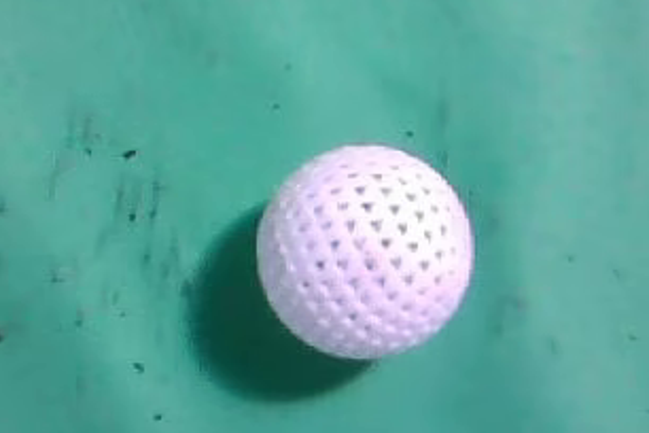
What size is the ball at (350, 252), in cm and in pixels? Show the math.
Actual span ≈ 4.0 cm
Endpoints: (257, 252), (474, 252)
Span in pixels = 474 - 257 = 217 px
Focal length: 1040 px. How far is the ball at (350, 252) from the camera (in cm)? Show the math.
Distance = focal length * actual span / span in pixels = 1040 * 4.0 / 217 = 19.2 cm
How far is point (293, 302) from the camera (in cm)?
18.8
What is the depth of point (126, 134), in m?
0.22
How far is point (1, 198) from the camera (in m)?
0.22
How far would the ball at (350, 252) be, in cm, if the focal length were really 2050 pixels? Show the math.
Distance = focal length * actual span / span in pixels = 2050 * 4.0 / 217 = 37.8 cm
